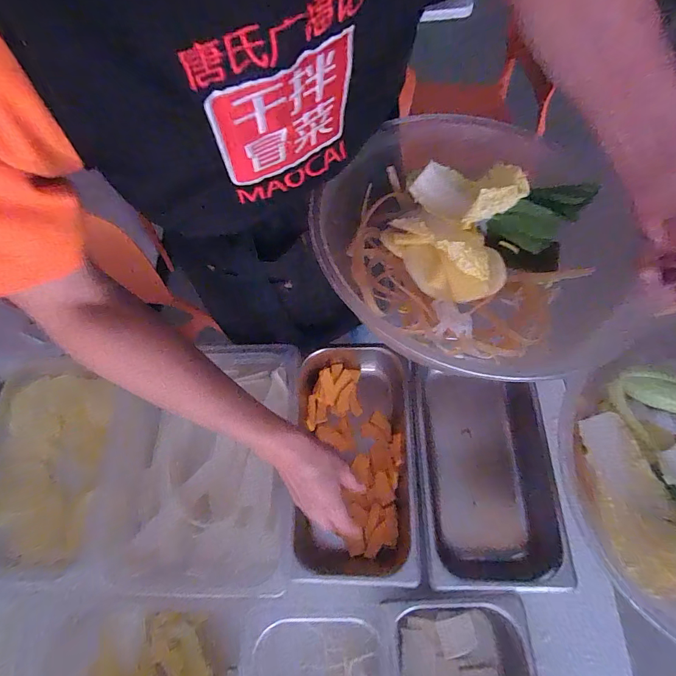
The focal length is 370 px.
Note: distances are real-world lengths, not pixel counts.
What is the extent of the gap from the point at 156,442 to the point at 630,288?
0.632 metres

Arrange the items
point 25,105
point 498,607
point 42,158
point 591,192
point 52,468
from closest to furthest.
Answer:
point 25,105, point 42,158, point 591,192, point 498,607, point 52,468

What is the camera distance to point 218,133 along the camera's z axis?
0.221 metres

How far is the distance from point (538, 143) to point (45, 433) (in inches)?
31.00

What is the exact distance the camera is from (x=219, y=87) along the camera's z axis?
0.195 metres

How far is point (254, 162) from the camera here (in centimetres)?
26.9

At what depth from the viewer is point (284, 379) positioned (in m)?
0.569

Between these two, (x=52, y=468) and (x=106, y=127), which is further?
(x=52, y=468)

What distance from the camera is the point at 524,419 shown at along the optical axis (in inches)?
21.38

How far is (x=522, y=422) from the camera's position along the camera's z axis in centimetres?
54.6

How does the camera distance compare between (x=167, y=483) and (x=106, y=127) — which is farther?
(x=167, y=483)

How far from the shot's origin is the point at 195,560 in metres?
0.506

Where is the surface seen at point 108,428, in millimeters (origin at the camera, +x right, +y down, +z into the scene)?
(-370, 146, 595)

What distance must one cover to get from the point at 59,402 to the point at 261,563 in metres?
0.425

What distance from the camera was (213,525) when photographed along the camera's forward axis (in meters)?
0.522

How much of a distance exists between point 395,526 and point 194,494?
11.60 inches

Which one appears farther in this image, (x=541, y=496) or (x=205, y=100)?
(x=541, y=496)

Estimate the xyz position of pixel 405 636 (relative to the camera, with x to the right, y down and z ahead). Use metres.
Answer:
(0.088, 0.389, 0.482)

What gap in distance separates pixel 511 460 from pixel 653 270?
335mm

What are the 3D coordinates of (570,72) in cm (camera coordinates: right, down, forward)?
(19.7, -22.5, 31.4)

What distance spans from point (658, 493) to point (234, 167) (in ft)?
1.447

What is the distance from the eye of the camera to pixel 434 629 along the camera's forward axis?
48.3 centimetres

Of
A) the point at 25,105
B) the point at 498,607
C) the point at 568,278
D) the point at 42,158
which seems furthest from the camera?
the point at 498,607
